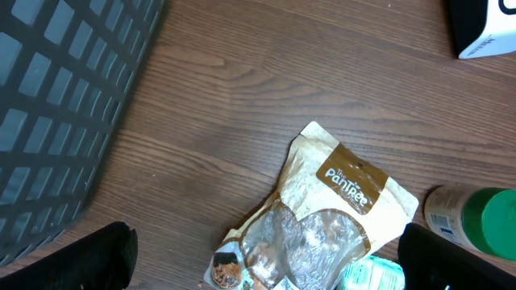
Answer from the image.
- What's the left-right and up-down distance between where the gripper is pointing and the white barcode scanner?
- right by 26 cm, up by 7 cm
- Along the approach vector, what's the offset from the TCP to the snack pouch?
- 15 cm
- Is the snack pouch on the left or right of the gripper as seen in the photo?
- right
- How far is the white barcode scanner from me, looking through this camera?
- 30 cm
